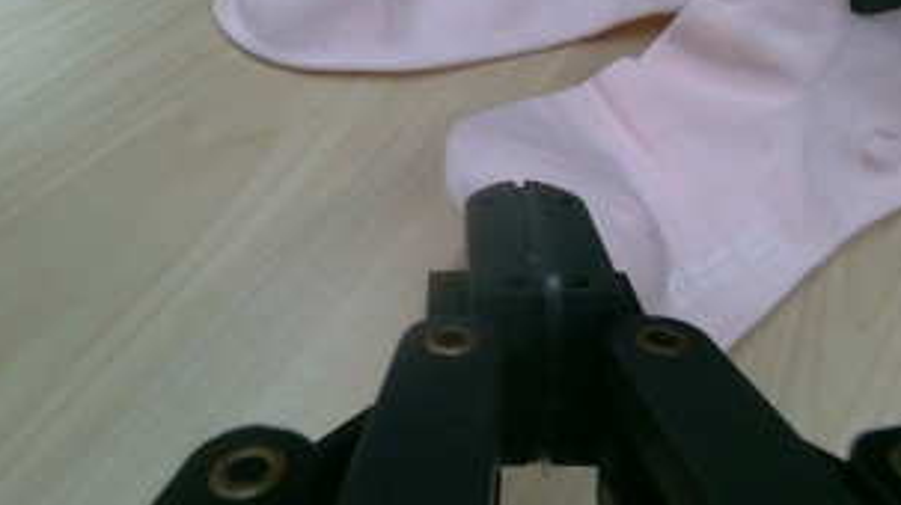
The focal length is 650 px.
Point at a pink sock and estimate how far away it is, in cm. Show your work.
Location: (738, 144)
Opposite edges: (649, 49), (801, 276)
Size in pixels = sqrt((801 - 649)**2 + (276 - 49)**2) = 273 px
Physical size ~ 7.9 cm
Distance from the camera = focal length * physical size / size in pixels = 650 * 7.9 / 273 = 18.8 cm
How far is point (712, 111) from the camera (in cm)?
18.9
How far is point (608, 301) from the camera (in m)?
0.078
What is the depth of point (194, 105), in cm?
18.3
